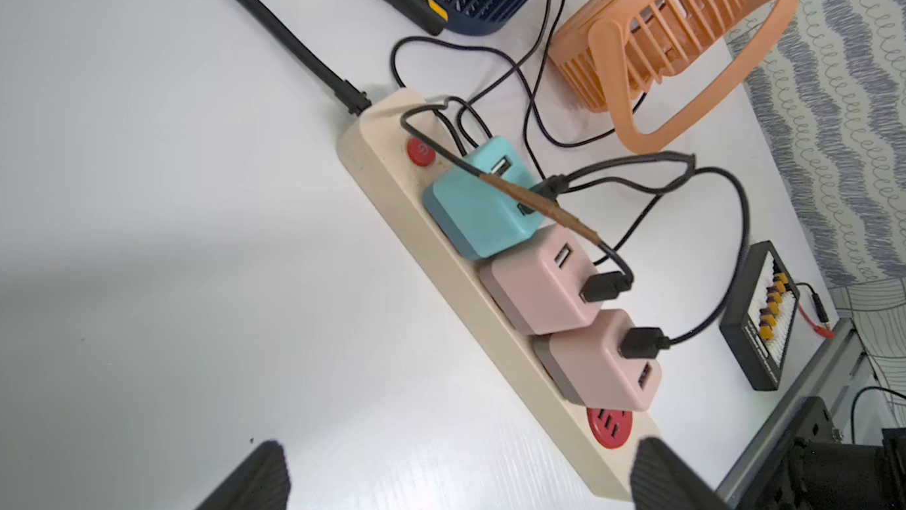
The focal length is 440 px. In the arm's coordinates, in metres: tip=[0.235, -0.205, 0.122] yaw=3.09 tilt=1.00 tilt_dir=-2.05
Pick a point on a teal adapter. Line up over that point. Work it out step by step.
Teal adapter: at (484, 221)
Spot straight below the gripper: (311, 440)
Gap right in the image ≈ 0.047 m
Gap up in the image ≈ 0.081 m
Image right, in the arm's axes = (cos(yaw), sin(yaw)) = (cos(3.09), sin(3.09)) = (-0.999, 0.052)
Image up, in the arm's axes = (-sin(yaw), cos(yaw)) = (-0.052, -0.999)
Move = gap right × image right + gap up × image up = 0.047 × (-0.999, 0.052) + 0.081 × (-0.052, -0.999) = (-0.051, -0.078) m
Goal = tip + move = (0.235, -0.205) + (-0.051, -0.078) = (0.184, -0.283) m
Distance to move = √((-0.051)² + (-0.078)²) = 0.093 m
Lined up to begin with (within 0.02 m)? 0.093 ≥ 0.02, so no
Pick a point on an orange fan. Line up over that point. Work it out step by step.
Orange fan: at (677, 0)
Spot straight below the gripper: (311, 440)
Gap right in the image ≈ 0.171 m
Gap up in the image ≈ 0.235 m
Image right, in the arm's axes = (cos(yaw), sin(yaw)) = (cos(3.09), sin(3.09)) = (-0.999, 0.052)
Image up, in the arm's axes = (-sin(yaw), cos(yaw)) = (-0.052, -0.999)
Move = gap right × image right + gap up × image up = 0.171 × (-0.999, 0.052) + 0.235 × (-0.052, -0.999) = (-0.183, -0.226) m
Goal = tip + move = (0.235, -0.205) + (-0.183, -0.226) = (0.052, -0.431) m
Distance to move = √((-0.183)² + (-0.226)²) = 0.291 m
Lined up to begin with (within 0.02 m)? 0.291 ≥ 0.02, so no
